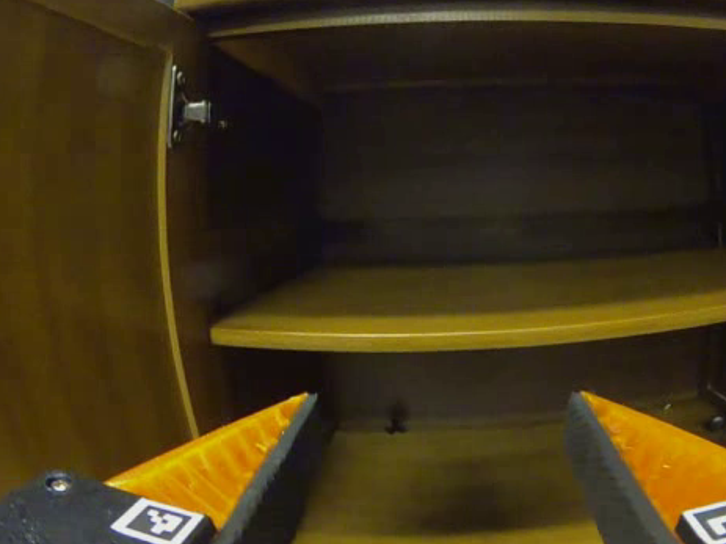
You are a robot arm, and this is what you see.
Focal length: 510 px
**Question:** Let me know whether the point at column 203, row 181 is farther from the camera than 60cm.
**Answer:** no

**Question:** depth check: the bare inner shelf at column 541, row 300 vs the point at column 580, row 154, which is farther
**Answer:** the point at column 580, row 154

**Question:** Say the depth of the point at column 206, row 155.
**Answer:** 31.4cm

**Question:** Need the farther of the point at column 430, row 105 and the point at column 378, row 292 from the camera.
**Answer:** the point at column 430, row 105

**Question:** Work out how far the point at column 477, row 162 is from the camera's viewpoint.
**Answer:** 59.5cm

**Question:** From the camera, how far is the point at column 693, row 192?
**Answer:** 53.3cm

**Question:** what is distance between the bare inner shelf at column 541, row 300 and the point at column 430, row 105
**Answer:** 34.6cm

